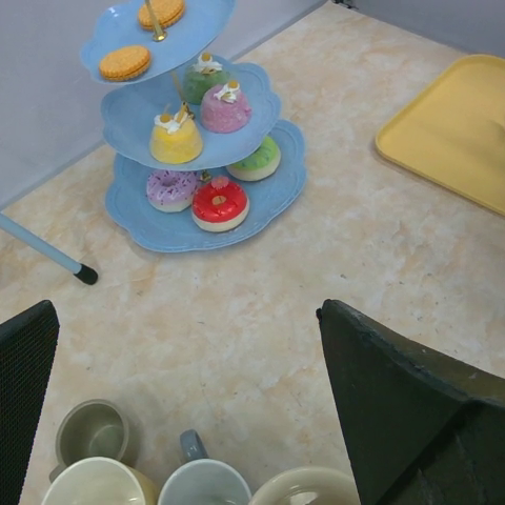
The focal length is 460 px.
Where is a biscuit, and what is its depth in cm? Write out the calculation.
Location: (123, 65)
Opposite edges: (100, 72), (150, 55)
Apparent span = sqrt((150 - 100)**2 + (72 - 55)**2) = 53 px
Actual span ~ 4.7 cm
Distance = focal length * actual span / apparent span = 460 * 4.7 / 53 = 40.8 cm
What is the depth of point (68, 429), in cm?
40.2
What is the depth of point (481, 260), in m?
0.451
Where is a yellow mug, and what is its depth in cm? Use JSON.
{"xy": [98, 483], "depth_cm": 32.6}
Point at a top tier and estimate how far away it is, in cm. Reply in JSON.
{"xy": [192, 34], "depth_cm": 42.0}
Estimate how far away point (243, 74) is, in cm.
53.0
